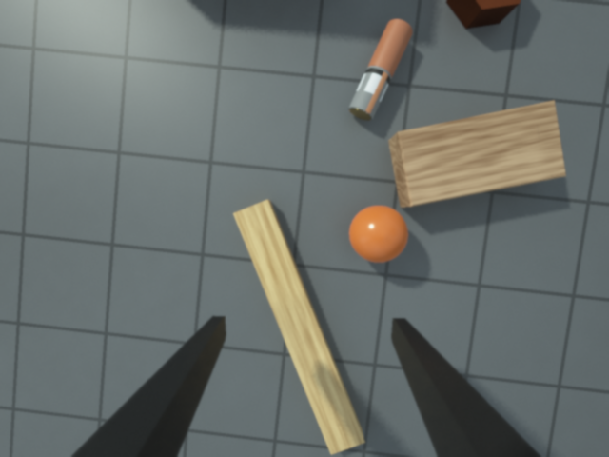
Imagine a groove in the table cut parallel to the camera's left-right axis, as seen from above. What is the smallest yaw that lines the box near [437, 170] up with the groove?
11 degrees
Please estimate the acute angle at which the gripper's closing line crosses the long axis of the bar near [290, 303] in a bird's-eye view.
68 degrees
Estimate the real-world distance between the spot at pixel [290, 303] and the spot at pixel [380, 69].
13.4 cm
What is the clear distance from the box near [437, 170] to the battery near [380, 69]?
1.5 cm
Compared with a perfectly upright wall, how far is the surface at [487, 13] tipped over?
0 degrees
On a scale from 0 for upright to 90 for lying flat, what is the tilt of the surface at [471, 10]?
0 degrees
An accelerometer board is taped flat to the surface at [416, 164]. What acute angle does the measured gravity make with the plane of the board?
90 degrees
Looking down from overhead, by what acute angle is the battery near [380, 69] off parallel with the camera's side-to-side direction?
65 degrees
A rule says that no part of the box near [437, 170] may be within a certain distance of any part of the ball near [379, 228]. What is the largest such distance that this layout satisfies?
0.6 cm
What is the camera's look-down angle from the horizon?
87 degrees
